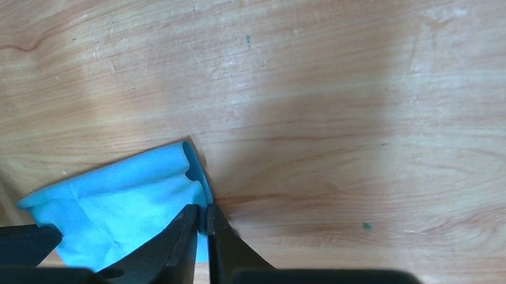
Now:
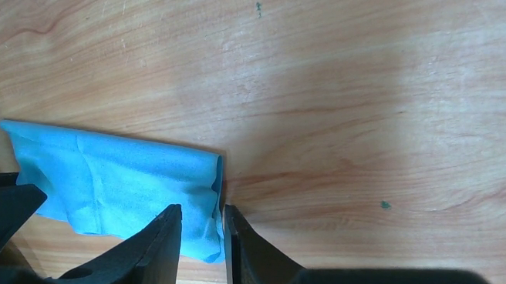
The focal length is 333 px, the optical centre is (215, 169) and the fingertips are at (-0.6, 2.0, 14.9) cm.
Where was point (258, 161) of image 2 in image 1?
[246, 182]
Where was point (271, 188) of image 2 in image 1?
[259, 207]
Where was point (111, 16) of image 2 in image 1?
[99, 39]
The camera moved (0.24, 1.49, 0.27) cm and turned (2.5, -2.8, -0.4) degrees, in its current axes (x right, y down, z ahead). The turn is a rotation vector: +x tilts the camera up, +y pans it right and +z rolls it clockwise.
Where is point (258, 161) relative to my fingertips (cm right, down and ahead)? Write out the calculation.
Match in image 1: (246, 182)
Lens distortion: small
With the camera's turn undone = (246, 182) rotated by (-2.5, 2.8, 0.4) degrees = (262, 197)
Disparity in y = 197 - 161 = 36 px
Pixels from centre = 197 - 169 = 28 px
Depth = (focal length * move down - pixels from centre * move ahead) / disparity = (333 * 1.49 - 28 * 0.27) / 36 = (496.17 - 7.56) / 36 = 488.61 / 36 = 13.6 cm
Right of the camera = (x - centre x) * depth / focal length = (258 - 215) * 13.6 / 333 = 1.8 cm
Down from the camera = (y - centre y) * depth / focal length = (161 - 169) * 13.6 / 333 = -0.3 cm
Offset = (right, down, depth) - fingertips = (1.8, -0.3, 13.6) - (-0.6, 2.0, 14.9) = (2.4, -2.3, -1.3) cm
Would closing now pinch that exact spot? no
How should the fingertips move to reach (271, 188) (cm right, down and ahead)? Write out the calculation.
Match in image 1: (259, 207)
Lens distortion: small
With the camera's turn undone = (259, 207) rotated by (-2.5, 2.8, 0.4) degrees = (276, 223)
Disparity in y = 223 - 188 = 35 px
Pixels from centre = 223 - 169 = 54 px
Depth = (focal length * move down - pixels from centre * move ahead) / disparity = (333 * 1.49 - 54 * 0.27) / 35 = (496.17 - 14.58) / 35 = 481.59 / 35 = 13.8 cm
Right of the camera = (x - centre x) * depth / focal length = (271 - 215) * 13.8 / 333 = 2.3 cm
Down from the camera = (y - centre y) * depth / focal length = (188 - 169) * 13.8 / 333 = 0.8 cm
Offset = (right, down, depth) - fingertips = (2.3, 0.8, 13.8) - (-0.6, 2.0, 14.9) = (2.9, -1.2, -1.1) cm
Would closing now pinch that exact spot? maybe
